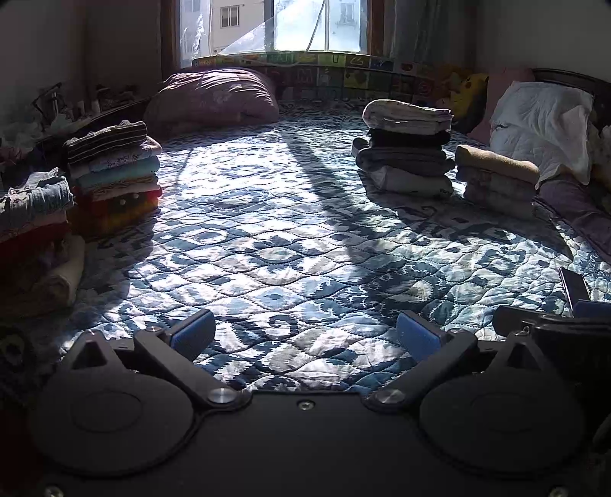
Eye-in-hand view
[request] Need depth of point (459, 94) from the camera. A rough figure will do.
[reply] 152 cm.
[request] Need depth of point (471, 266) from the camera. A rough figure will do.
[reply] 42 cm.
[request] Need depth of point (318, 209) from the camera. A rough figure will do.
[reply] 57 cm.
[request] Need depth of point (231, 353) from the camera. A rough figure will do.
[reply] 30 cm.
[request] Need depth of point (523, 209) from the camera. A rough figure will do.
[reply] 56 cm.
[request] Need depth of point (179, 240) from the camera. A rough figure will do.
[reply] 47 cm.
